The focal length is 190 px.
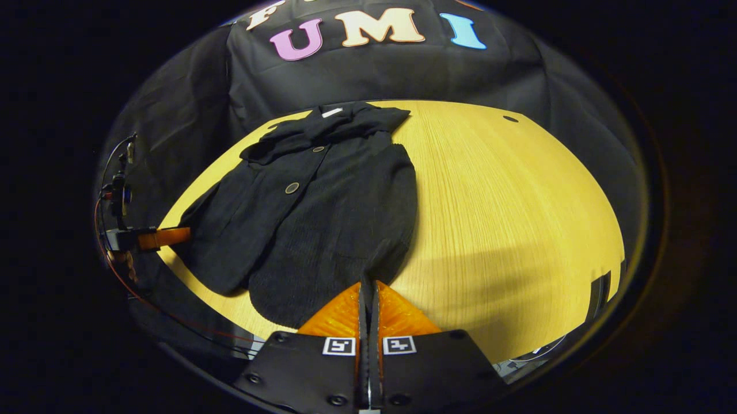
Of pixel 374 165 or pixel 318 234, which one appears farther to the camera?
pixel 374 165

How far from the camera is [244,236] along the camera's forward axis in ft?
0.652

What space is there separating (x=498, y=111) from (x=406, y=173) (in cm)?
63.7

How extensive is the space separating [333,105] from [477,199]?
3.017 feet

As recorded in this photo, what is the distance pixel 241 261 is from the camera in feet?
0.573

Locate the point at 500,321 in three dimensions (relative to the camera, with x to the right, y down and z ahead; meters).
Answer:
(0.111, 0.091, 0.105)

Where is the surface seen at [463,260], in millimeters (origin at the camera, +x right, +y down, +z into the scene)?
(87, 36, 150)

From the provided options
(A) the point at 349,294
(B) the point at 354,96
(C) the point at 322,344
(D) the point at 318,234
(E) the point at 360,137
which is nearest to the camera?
(C) the point at 322,344

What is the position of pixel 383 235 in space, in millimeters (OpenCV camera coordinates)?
(17, 11, 170)

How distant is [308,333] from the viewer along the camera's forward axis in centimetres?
7.9

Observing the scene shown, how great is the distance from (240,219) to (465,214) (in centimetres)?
27.6

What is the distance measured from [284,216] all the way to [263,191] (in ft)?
0.269

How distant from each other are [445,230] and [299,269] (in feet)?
0.476

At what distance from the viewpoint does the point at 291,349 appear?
6.0 centimetres

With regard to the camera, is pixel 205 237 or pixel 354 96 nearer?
pixel 205 237

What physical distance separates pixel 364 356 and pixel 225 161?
61.2 cm

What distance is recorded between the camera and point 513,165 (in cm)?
22.6

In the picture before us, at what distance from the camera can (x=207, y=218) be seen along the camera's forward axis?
0.228 metres

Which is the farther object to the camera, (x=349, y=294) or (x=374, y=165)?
(x=374, y=165)

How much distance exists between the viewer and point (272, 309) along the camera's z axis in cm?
14.0

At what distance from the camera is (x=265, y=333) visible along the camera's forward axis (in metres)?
0.127

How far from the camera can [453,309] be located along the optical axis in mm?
124

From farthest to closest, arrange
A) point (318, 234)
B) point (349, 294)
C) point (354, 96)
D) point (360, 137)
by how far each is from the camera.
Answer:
point (354, 96) > point (360, 137) > point (318, 234) > point (349, 294)
